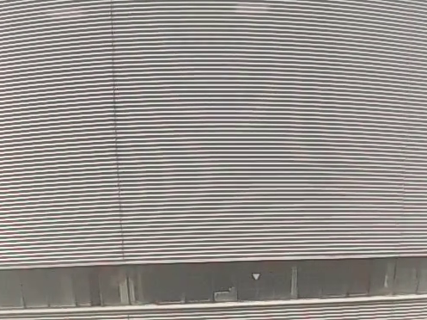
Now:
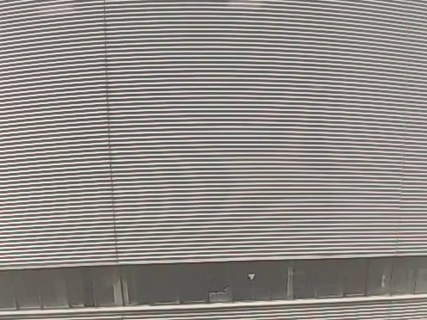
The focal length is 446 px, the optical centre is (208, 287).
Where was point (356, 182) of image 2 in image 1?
[348, 178]
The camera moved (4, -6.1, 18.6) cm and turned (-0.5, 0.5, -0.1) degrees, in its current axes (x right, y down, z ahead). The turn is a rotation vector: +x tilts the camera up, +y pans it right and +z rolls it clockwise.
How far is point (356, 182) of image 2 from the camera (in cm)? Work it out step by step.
Match in image 1: (348, 178)
Lens distortion: too large to triangulate
Depth by eye: about 78.2 cm
